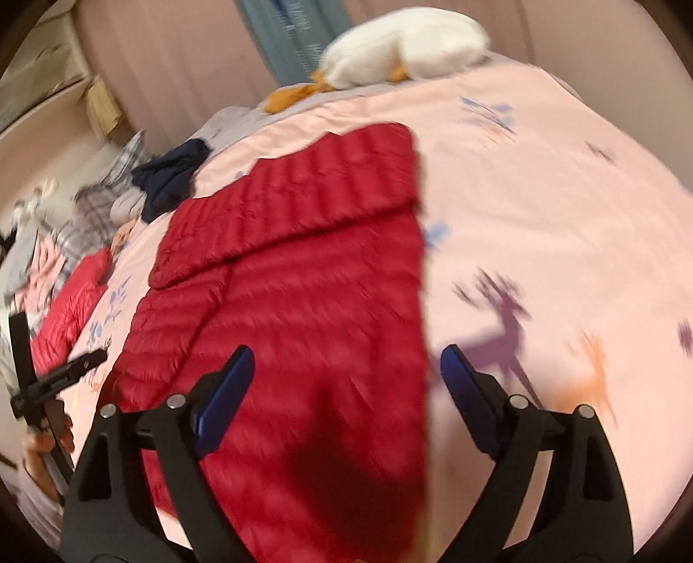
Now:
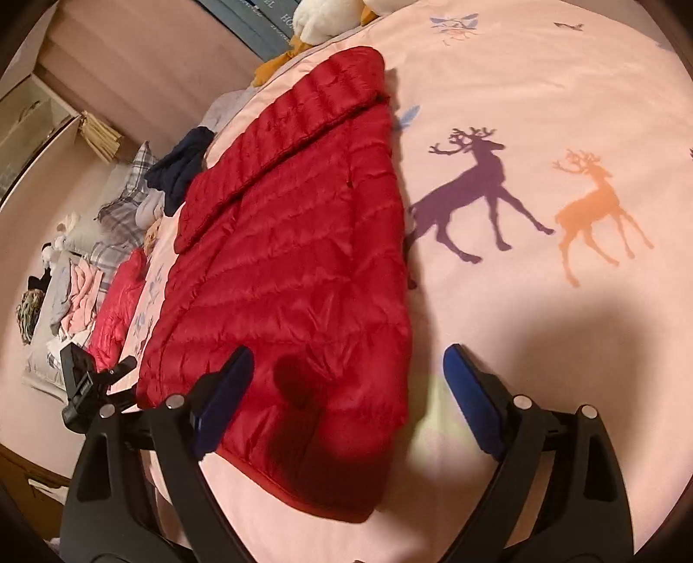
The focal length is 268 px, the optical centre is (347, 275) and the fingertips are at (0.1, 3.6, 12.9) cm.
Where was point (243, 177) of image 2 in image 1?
[243, 241]
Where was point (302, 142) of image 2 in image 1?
[318, 228]
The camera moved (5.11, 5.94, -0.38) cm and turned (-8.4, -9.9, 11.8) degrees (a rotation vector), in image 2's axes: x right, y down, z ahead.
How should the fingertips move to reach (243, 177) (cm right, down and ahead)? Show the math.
Match in image 1: (243, 241)
Lens distortion: too large to triangulate
Depth by eye ~ 30.2 cm
Right of the camera ~ -13.0 cm
Down from the camera ~ -12.4 cm
From the fingertips = (right, down, depth) - fingertips = (-13.0, -12.4, 30.2) - (0.1, 3.6, 12.9) = (-13.1, -16.0, 17.3) cm
Between the fingers? no
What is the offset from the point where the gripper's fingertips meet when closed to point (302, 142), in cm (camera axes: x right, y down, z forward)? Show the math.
Match in image 1: (318, 228)
Lens distortion: too large to triangulate
Depth by eye ~ 25.8 cm
Right of the camera ~ -4.7 cm
Down from the camera ~ -14.2 cm
From the fingertips = (right, down, depth) - fingertips = (-4.7, -14.2, 25.8) - (0.1, 3.6, 12.9) = (-4.8, -17.8, 12.9) cm
Between the fingers? no
